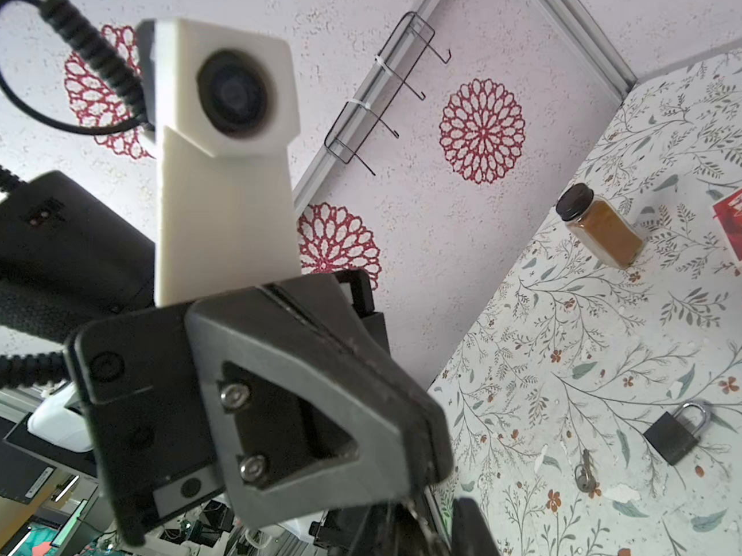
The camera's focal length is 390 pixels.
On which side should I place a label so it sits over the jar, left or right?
Right

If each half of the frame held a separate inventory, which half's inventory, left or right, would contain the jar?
Right

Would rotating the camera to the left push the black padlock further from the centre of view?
Yes

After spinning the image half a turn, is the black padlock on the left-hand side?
Yes

